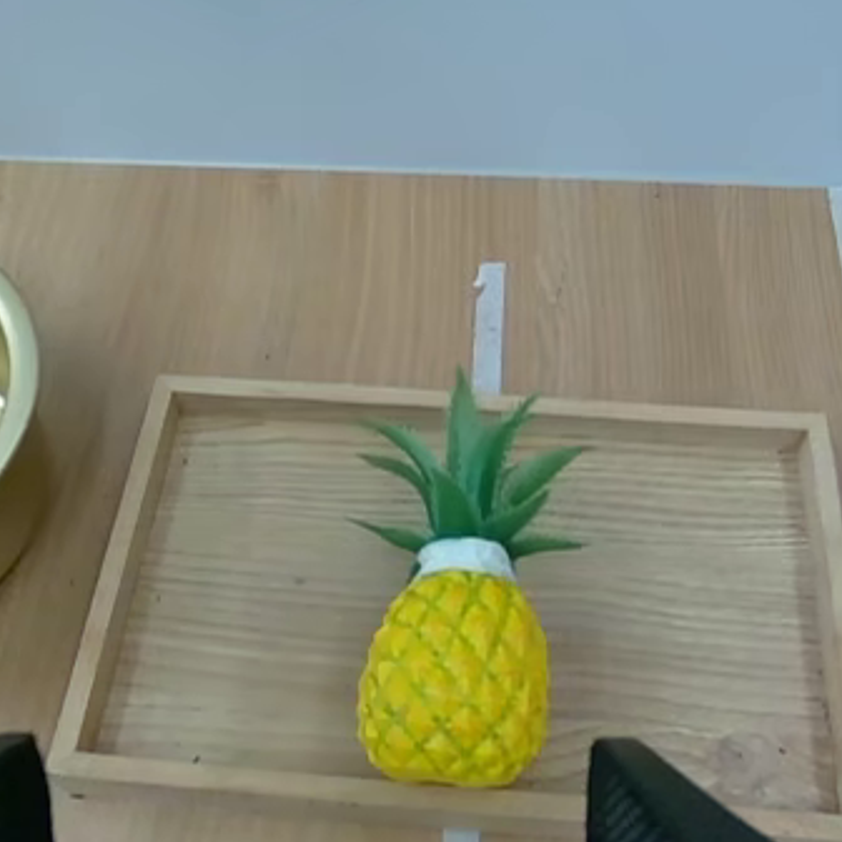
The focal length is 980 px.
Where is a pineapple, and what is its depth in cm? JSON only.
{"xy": [457, 667], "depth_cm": 27.6}
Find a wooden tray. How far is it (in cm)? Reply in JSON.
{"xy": [702, 630], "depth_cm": 34.1}
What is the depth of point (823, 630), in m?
0.334
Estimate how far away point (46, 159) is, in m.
0.482
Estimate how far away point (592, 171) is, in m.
0.465
